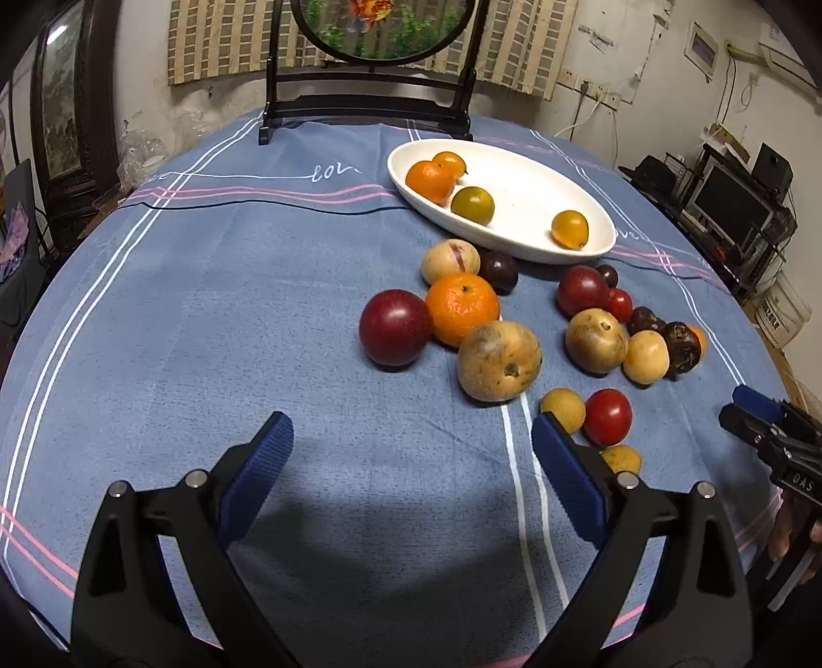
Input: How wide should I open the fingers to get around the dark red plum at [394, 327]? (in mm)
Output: 36 millimeters wide.
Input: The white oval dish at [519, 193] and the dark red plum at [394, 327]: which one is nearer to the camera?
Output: The dark red plum is closer to the camera.
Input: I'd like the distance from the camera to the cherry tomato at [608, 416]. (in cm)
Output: It's roughly 13.9 centimeters from the lens.
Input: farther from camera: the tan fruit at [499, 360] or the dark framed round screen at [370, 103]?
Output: The dark framed round screen, by depth.
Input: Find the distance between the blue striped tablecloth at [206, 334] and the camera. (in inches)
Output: I'd estimate 6.4 inches.
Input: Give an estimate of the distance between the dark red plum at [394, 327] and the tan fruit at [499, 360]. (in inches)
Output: roughly 2.0 inches
